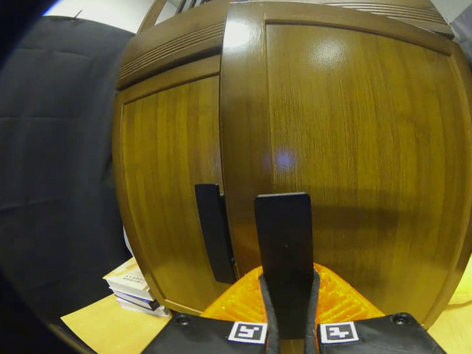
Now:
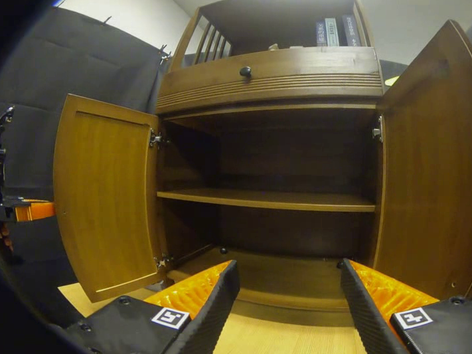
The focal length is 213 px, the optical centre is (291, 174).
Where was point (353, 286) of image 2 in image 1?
on the gripper
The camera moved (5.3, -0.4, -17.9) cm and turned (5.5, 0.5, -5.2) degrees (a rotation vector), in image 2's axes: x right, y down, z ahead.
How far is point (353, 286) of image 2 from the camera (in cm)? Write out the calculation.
In image 1: it moves with the camera, so can't triangulate
Estimated depth ≈ 10.8 cm
